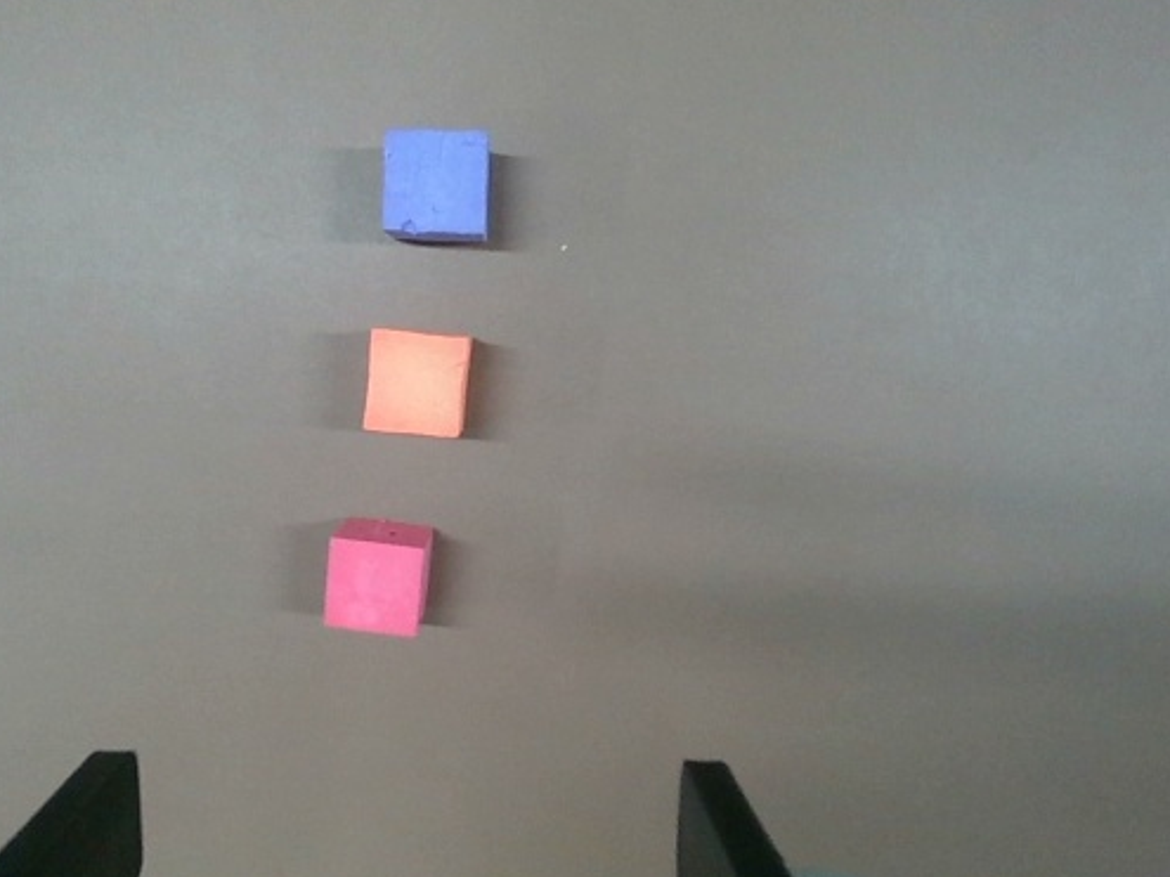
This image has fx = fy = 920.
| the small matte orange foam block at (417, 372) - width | 0.059 m |
